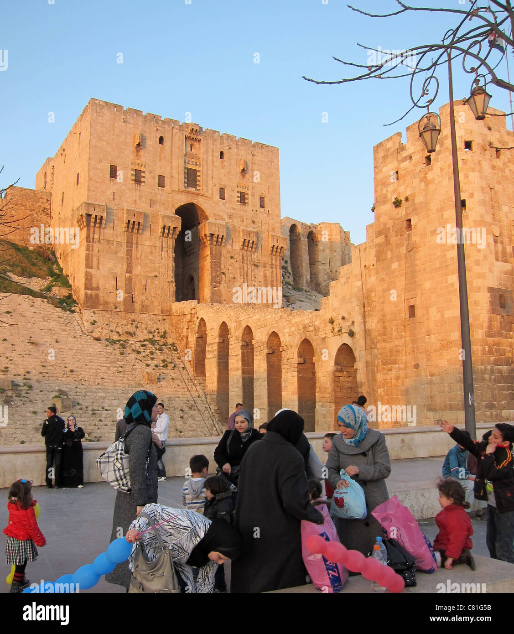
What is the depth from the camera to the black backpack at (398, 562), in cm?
349.6
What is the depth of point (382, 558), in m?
3.533
